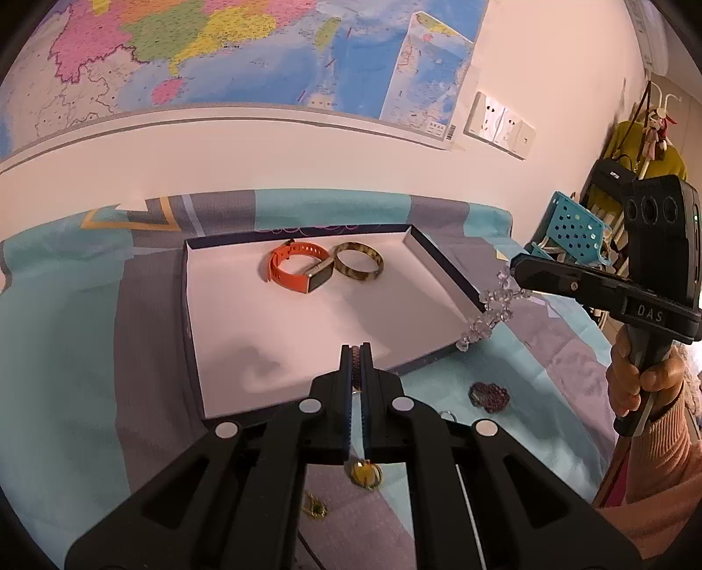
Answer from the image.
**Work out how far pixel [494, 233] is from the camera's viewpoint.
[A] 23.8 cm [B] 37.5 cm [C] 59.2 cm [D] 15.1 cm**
C

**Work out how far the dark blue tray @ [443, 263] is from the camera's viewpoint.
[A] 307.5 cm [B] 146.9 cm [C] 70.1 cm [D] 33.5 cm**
D

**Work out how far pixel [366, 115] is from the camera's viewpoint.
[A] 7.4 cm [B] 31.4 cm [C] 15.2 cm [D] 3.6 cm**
B

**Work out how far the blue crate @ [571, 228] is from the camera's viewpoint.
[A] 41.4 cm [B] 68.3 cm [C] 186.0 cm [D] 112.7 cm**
B

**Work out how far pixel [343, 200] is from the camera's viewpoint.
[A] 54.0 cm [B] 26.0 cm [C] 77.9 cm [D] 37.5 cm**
D

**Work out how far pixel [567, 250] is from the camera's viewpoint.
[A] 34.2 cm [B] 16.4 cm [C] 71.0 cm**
C

